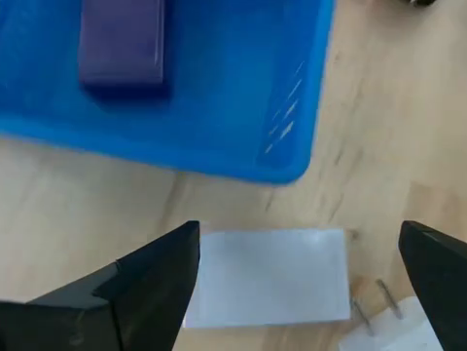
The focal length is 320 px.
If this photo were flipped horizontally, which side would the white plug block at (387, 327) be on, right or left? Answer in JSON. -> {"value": "left"}
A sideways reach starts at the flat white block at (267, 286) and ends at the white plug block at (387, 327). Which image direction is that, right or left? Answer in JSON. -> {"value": "right"}
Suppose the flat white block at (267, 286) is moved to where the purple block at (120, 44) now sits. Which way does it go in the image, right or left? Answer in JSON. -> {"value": "left"}
